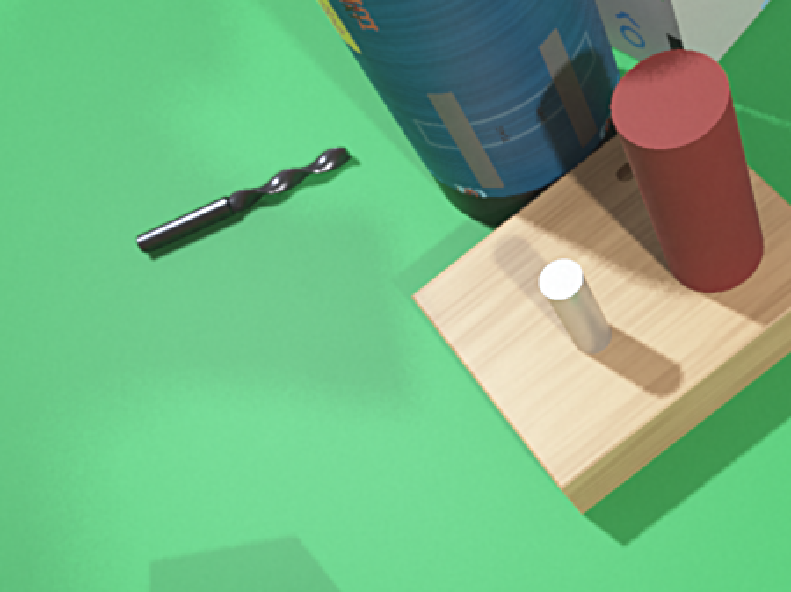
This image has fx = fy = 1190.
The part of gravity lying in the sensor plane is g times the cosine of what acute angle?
54 deg

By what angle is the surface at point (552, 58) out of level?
90 deg

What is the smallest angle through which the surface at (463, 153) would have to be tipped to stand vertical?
0 deg

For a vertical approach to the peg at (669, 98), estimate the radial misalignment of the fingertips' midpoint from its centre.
4.9 inches

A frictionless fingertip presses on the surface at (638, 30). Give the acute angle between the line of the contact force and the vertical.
90 deg

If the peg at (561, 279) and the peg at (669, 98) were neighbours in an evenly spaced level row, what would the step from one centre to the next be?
1.3 inches

